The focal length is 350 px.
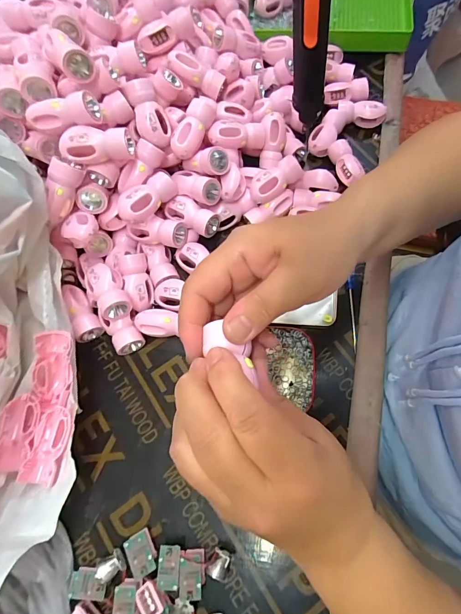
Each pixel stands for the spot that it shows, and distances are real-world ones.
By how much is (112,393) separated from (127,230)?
0.182 m

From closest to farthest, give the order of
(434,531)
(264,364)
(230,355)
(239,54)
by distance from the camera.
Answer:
(230,355) < (264,364) < (434,531) < (239,54)

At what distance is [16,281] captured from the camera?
0.414 metres

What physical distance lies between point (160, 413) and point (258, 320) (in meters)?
0.234

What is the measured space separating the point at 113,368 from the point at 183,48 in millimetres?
386

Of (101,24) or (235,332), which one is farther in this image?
(101,24)

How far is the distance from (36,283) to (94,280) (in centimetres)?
5.5

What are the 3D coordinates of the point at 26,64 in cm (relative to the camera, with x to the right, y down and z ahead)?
(-19.4, -24.2, 37.3)

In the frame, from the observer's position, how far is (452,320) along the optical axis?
23.1 centimetres

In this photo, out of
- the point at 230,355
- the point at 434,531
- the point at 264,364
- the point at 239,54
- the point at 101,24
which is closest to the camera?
the point at 230,355

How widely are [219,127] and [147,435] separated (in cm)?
34.9

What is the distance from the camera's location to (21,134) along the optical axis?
0.405 m

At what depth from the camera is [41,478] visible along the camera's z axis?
1.187ft

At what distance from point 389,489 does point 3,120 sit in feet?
1.857

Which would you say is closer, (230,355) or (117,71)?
(230,355)

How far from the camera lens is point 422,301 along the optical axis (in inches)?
13.83

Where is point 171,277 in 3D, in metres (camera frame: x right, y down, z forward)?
(-0.060, -0.037, 0.418)

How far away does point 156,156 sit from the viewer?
0.395 metres

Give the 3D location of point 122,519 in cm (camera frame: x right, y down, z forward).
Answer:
(-9.8, 20.5, 37.9)

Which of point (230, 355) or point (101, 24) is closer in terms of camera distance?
point (230, 355)

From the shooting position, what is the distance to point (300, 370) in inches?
15.02

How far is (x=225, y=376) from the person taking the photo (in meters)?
0.188

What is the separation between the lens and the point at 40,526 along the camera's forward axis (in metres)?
0.339
